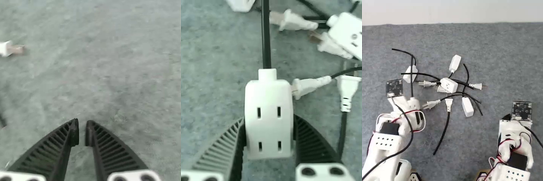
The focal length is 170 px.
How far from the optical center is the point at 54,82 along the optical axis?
7.66 inches

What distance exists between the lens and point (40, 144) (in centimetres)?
9.4

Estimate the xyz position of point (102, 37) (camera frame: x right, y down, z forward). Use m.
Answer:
(0.015, -0.069, 0.224)

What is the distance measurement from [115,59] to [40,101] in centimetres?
10.5

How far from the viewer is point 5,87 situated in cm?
18.4

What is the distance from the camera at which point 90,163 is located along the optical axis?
0.556 feet

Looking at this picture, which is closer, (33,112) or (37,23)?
(33,112)

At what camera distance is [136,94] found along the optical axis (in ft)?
0.666

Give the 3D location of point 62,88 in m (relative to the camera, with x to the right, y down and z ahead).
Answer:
(-0.031, -0.002, 0.193)

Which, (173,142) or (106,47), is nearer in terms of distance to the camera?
(173,142)

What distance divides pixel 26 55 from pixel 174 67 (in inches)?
7.28

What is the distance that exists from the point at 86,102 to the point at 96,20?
0.387ft

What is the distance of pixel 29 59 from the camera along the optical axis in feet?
0.657

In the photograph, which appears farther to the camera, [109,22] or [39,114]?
[109,22]

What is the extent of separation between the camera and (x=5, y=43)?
0.649 ft

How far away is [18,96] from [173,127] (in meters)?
0.173

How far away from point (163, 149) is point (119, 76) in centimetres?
9.2

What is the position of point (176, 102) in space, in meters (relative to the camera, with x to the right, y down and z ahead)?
(0.102, 0.014, 0.205)

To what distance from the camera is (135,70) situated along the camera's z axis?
0.214m

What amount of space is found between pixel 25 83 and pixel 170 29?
0.212m

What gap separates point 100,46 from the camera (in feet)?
0.720
